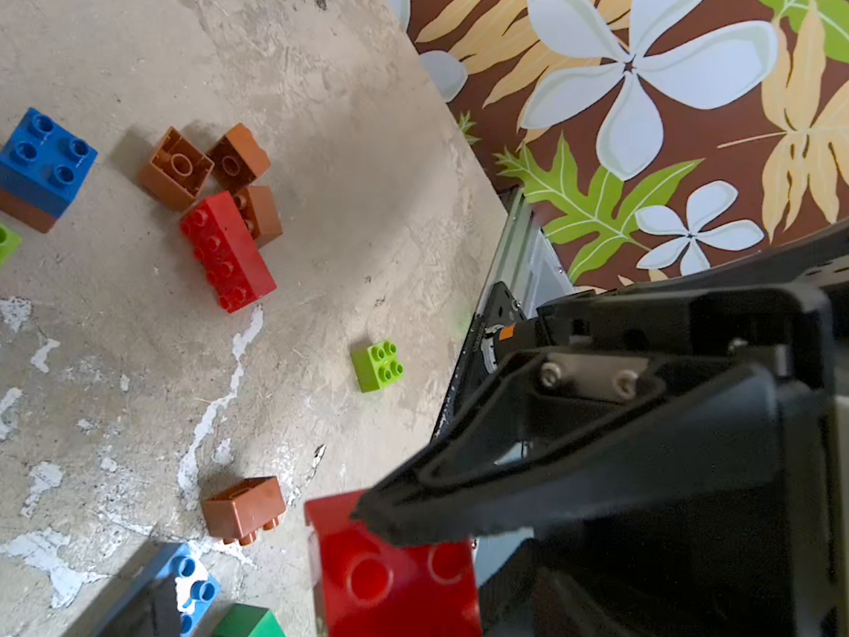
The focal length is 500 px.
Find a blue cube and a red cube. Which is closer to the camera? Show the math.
Blue cube: pixel (42, 167), depth ≈ 22.4 cm
Red cube: pixel (399, 611), depth ≈ 9.4 cm
Depths: 9.4 < 22.4
Closer: red cube
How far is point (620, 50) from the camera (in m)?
0.589
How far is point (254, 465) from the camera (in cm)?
30.9
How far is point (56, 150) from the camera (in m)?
0.231
